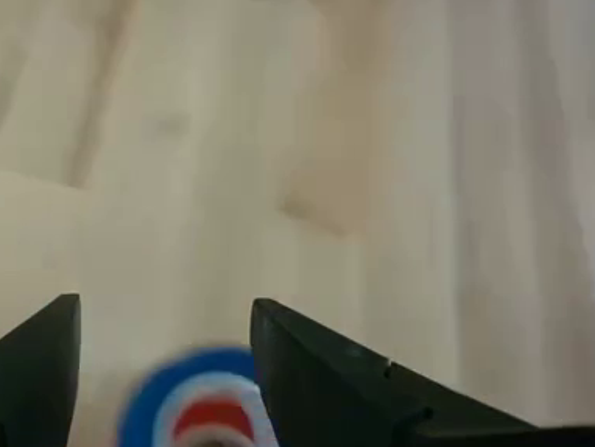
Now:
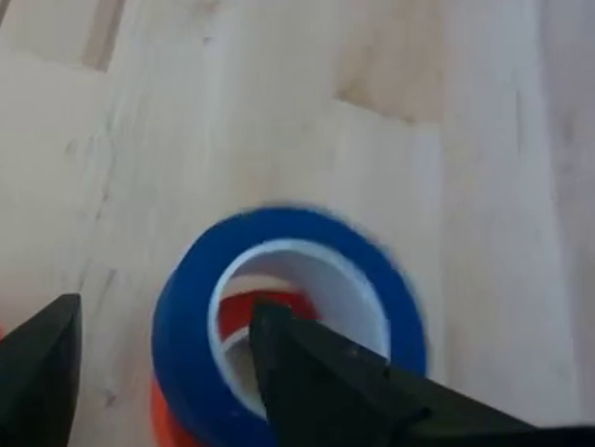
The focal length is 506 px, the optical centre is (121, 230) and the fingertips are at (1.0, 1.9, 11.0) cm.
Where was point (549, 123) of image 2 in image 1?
[455, 235]
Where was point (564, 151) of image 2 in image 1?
[466, 261]
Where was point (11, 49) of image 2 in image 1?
out of view
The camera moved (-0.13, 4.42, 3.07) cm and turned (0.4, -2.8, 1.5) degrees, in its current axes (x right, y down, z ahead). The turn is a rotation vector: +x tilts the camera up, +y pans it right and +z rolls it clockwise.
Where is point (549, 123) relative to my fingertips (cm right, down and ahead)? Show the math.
Match in image 1: (455, 235)
Lens distortion: small
With the camera's turn undone = (455, 235) rotated by (-0.4, 2.8, -1.5) degrees = (492, 229)
Disparity in y = 229 - 123 = 106 px
Pixels from centre = 229 - 230 = -1 px
Depth = (focal length * move down - pixels from centre * move ahead) / disparity = (506 * 4.42 - (-1) * 3.07) / 106 = (2236.52 - (-3.07)) / 106 = 2239.59 / 106 = 21.1 cm
Right of the camera ≈ 18.1 cm
Down from the camera ≈ -4.5 cm
From the fingertips = (right, down, depth) - fingertips = (18.1, -4.5, 21.1) - (1.0, 1.9, 11.0) = (17.1, -6.4, 10.1) cm
If I closed now, would that point be between the fingertips? no
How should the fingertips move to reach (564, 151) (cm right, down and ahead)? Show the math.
Match in image 1: (466, 261)
Lens distortion: small
With the camera's turn undone = (466, 261) rotated by (-0.4, 2.8, -1.5) degrees = (504, 256)
Disparity in y = 256 - 151 = 105 px
Pixels from centre = 256 - 230 = 26 px
Depth = (focal length * move down - pixels from centre * move ahead) / disparity = (506 * 4.42 - 26 * 3.07) / 105 = (2236.52 - 79.82) / 105 = 2156.7 / 105 = 20.5 cm
Right of the camera ≈ 18.2 cm
Down from the camera ≈ -3.3 cm
From the fingertips = (right, down, depth) - fingertips = (18.2, -3.3, 20.5) - (1.0, 1.9, 11.0) = (17.2, -5.2, 9.5) cm
If I closed now, would that point be between the fingertips? no
